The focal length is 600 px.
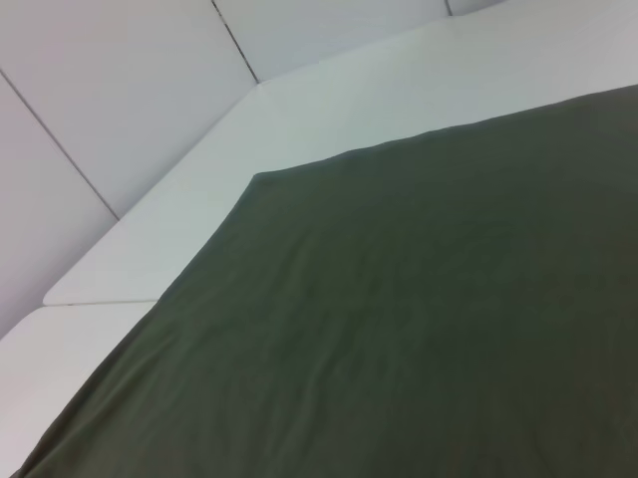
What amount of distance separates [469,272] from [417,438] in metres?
0.135

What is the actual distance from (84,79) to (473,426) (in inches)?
30.48

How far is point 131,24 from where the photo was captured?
36.43 inches

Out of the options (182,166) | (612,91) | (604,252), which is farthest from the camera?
(182,166)

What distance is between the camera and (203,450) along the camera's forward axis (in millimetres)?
407

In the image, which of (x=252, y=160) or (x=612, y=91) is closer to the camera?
(x=612, y=91)

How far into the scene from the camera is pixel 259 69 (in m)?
1.087

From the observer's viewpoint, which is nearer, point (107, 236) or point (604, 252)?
point (604, 252)

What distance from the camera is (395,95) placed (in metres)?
0.766

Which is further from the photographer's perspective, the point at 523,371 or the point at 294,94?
the point at 294,94

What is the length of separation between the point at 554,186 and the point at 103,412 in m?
0.401

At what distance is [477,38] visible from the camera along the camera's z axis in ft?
2.598

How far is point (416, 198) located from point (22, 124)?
572 millimetres

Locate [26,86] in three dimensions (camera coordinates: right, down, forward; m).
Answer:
(-0.401, -0.208, 0.819)

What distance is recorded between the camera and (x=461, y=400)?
339 millimetres

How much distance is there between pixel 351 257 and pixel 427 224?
0.227 ft

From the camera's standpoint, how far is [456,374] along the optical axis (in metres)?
0.355

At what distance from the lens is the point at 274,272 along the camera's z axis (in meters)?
0.554

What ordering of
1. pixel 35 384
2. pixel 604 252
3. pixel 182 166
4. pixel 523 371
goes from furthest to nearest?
pixel 182 166
pixel 35 384
pixel 604 252
pixel 523 371

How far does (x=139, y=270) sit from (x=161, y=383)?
0.246m

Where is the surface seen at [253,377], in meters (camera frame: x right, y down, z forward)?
(-0.052, 0.101, 0.443)

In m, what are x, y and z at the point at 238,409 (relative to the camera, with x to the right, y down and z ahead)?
(-0.060, 0.118, 0.423)

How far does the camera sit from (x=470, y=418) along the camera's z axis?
327 mm
